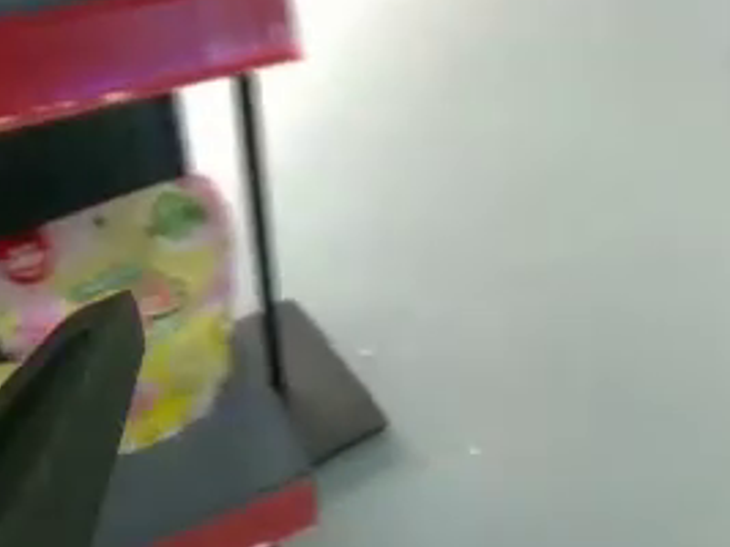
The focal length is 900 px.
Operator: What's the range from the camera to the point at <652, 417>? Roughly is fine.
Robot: The point at <652, 417> is at a depth of 1.4 metres.
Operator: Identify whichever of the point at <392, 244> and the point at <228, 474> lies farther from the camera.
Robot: Between the point at <392, 244> and the point at <228, 474>, the one lying at greater depth is the point at <392, 244>.
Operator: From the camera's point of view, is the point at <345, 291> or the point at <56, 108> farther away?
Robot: Between the point at <56, 108> and the point at <345, 291>, the greater distance from the camera belongs to the point at <345, 291>.
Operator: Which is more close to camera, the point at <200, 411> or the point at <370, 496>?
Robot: From the camera's viewpoint, the closer of the point at <200, 411> and the point at <370, 496> is the point at <200, 411>.
